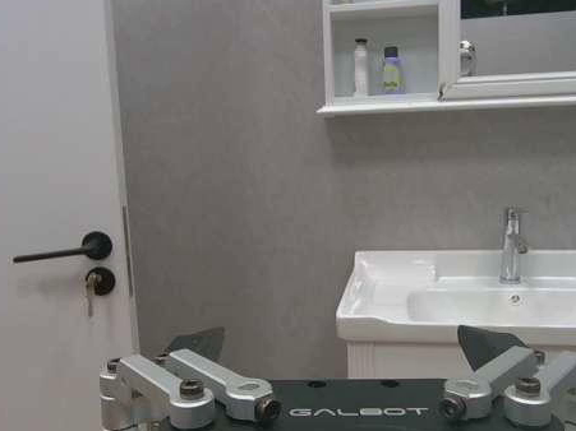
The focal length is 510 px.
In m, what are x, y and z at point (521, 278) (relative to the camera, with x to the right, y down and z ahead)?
(0.600, 0.163, 1.254)

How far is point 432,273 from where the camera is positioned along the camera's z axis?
1.29 m

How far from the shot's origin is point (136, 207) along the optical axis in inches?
52.00

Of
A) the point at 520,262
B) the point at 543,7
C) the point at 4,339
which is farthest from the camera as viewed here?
the point at 520,262

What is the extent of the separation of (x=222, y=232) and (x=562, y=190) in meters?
0.92

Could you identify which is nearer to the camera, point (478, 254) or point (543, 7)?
point (543, 7)

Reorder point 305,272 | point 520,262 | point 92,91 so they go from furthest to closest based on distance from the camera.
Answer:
1. point 305,272
2. point 520,262
3. point 92,91

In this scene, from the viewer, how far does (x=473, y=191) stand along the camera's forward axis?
4.248ft

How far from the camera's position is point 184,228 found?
1.48 metres

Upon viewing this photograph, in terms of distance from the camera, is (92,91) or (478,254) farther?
(478,254)

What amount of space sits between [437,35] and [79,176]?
0.92m

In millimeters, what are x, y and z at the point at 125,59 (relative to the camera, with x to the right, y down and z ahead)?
(-439, -425, 1393)

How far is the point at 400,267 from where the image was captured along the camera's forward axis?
4.324ft

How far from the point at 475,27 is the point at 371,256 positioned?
2.062 ft

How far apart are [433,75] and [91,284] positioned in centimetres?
94.6

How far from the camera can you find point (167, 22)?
4.642 ft

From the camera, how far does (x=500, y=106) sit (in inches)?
45.04

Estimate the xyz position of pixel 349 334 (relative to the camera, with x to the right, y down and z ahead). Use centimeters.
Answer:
(11.5, 22.2, 92.8)

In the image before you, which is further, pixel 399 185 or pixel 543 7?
pixel 399 185

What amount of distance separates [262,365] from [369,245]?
483mm

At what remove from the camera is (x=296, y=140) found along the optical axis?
1378 millimetres

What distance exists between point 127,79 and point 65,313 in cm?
67.7

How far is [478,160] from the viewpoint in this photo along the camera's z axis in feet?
4.21
